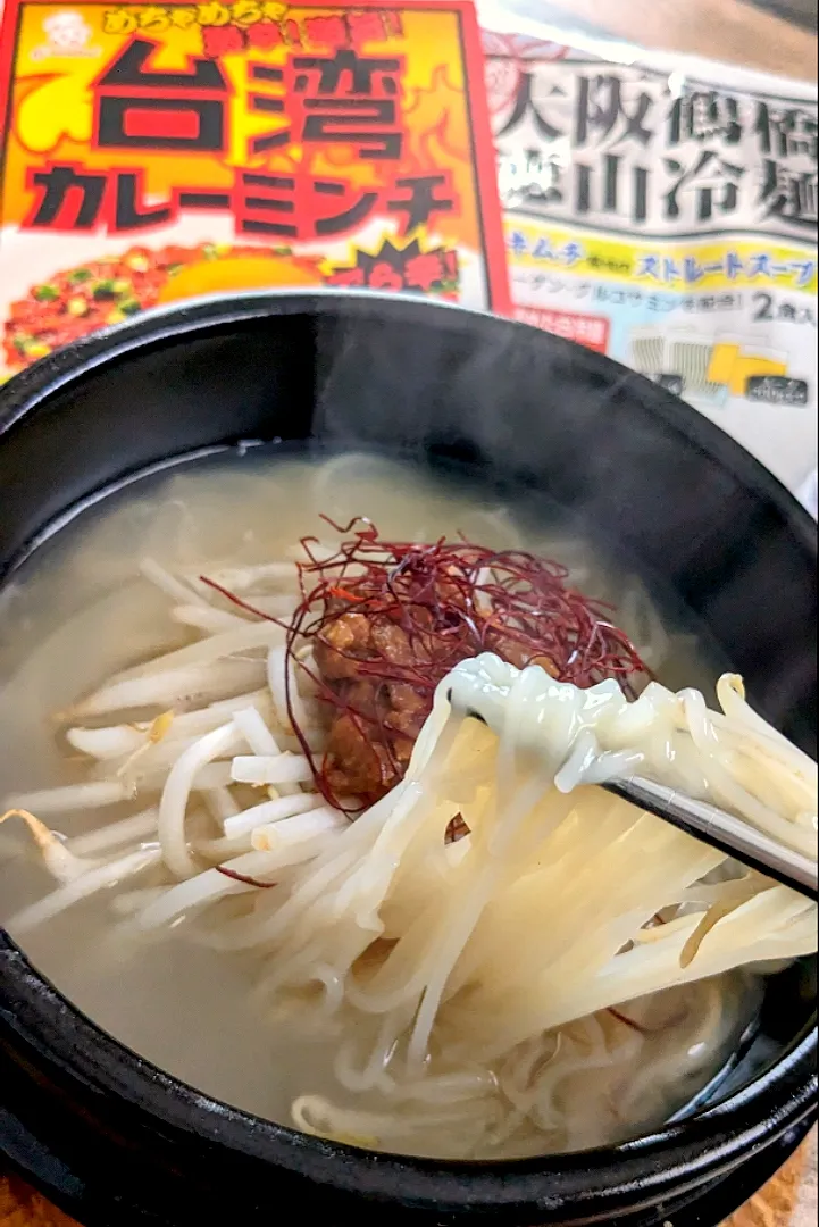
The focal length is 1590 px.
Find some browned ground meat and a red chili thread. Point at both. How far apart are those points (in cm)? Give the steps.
Browned ground meat: at (377, 700), depth ≈ 28.2 cm
Red chili thread: at (441, 623), depth ≈ 29.6 cm
Offset across the image ≈ 1.8 cm
Depth offset = 29.6 − 28.2 = 1.4 cm
Distance = √(offset across the image² + depth offset²) = √(1.8² + 1.4²) = 2.3 cm
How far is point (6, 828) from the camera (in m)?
0.27
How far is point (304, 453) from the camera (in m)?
0.34
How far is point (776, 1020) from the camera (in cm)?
27.6
